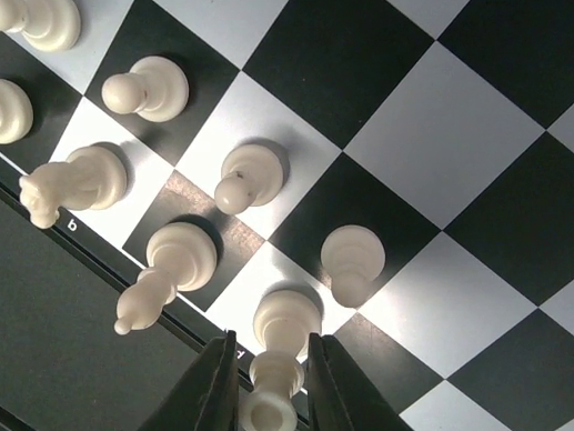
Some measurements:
* **real distance the point at column 194, row 132 to the point at column 479, row 376:** 4.0 inches
* **nearer item, the point at column 381, row 273 vs the point at column 34, row 233:** the point at column 381, row 273
* **the point at column 194, row 132 camera distance:** 4.4 inches
* **sensor-to-point at column 306, row 258 distance:** 4.6 inches
